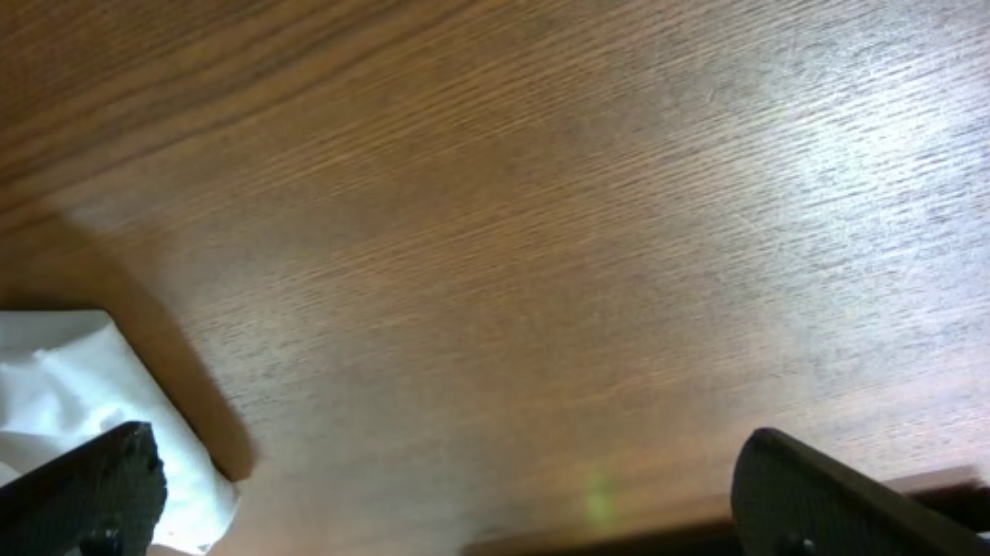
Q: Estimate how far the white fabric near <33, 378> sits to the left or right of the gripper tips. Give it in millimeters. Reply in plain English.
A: Lining my fingers up with the white fabric near <33, 378> takes a sideways move of 177 millimeters left.
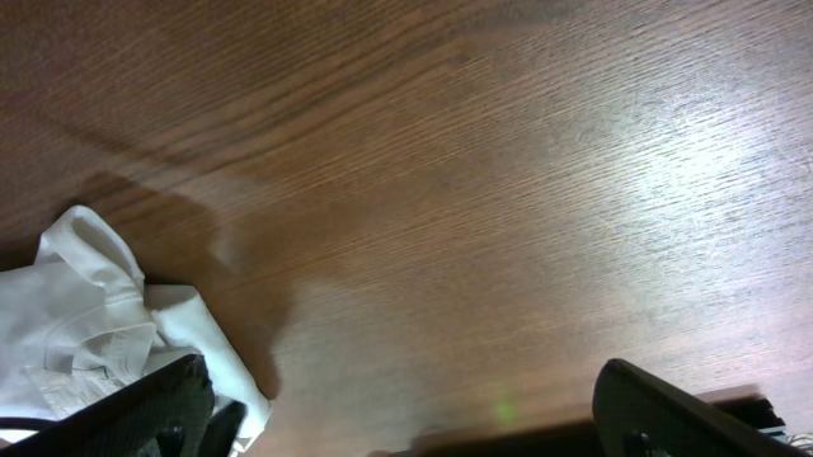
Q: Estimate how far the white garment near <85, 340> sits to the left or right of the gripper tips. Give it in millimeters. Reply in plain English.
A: Lining my fingers up with the white garment near <85, 340> takes a sideways move of 191 millimeters left.
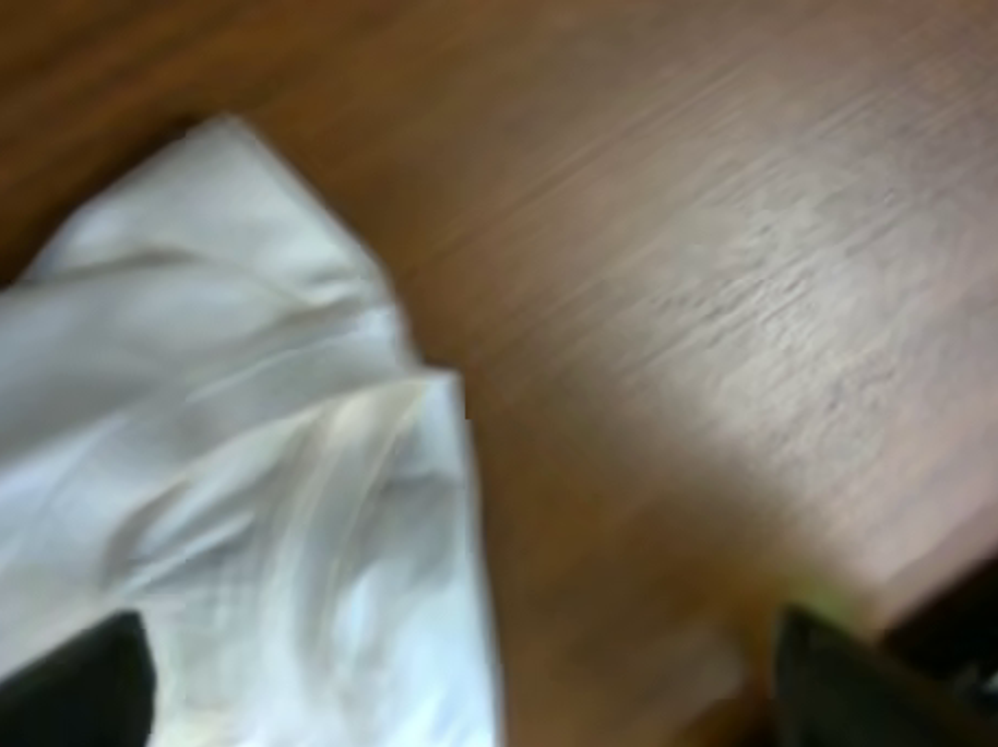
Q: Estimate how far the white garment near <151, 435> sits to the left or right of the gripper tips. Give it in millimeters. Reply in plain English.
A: Lining my fingers up with the white garment near <151, 435> takes a sideways move of 81 millimeters left.
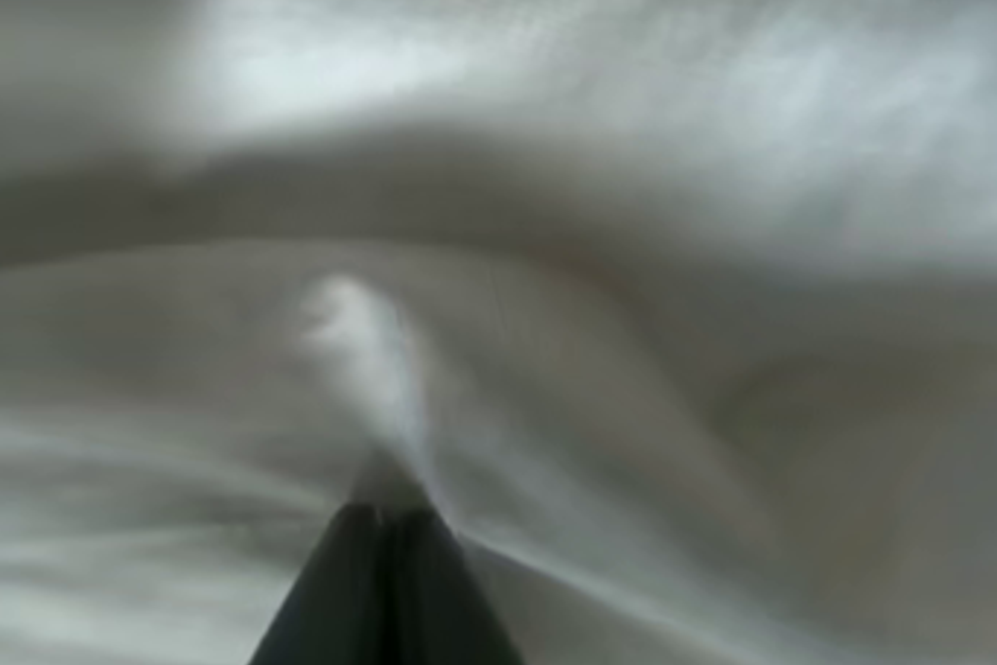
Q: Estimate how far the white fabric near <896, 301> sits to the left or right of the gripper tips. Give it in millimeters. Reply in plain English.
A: Lining my fingers up with the white fabric near <896, 301> takes a sideways move of 59 millimeters right.
